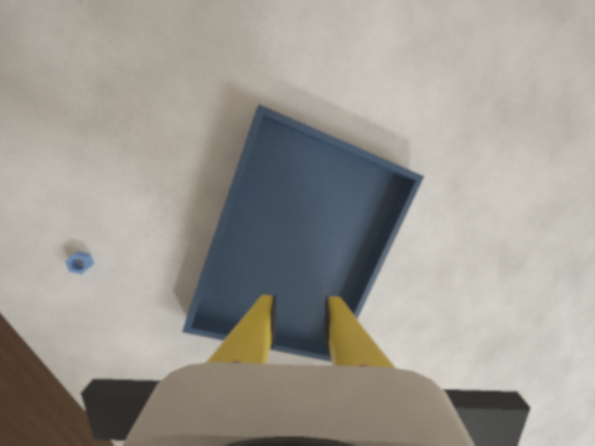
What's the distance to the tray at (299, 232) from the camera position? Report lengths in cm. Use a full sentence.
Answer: The tray at (299, 232) lies at roughly 21.2 cm from the camera.
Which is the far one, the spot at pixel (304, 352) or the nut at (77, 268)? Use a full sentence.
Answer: For the spot at pixel (304, 352) versus the nut at (77, 268), the deeper object is the spot at pixel (304, 352).
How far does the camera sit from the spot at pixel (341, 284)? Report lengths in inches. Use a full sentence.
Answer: The estimated depth of the spot at pixel (341, 284) from the camera is 9.1 in.
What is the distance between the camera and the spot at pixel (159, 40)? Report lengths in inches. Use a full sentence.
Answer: The z-distance from the camera to the spot at pixel (159, 40) is 6.5 in.
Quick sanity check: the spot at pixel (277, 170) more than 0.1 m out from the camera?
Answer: yes
